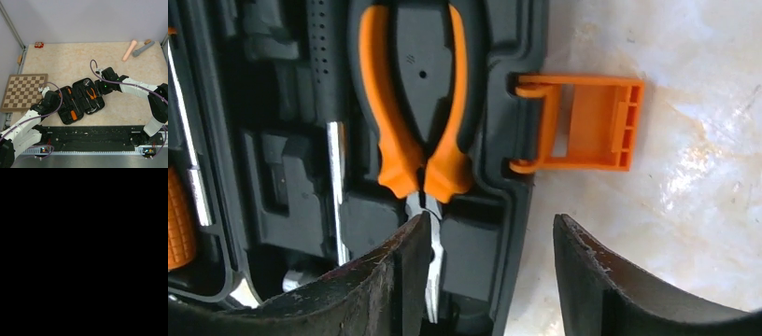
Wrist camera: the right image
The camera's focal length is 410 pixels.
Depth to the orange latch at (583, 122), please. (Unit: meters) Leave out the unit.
0.159
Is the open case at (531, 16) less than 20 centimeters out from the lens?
yes
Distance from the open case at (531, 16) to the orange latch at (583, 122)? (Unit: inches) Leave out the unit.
2.0
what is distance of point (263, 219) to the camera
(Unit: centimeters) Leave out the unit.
21.4
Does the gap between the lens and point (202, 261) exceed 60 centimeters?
no
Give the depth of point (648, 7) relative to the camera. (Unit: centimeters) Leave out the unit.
14.2
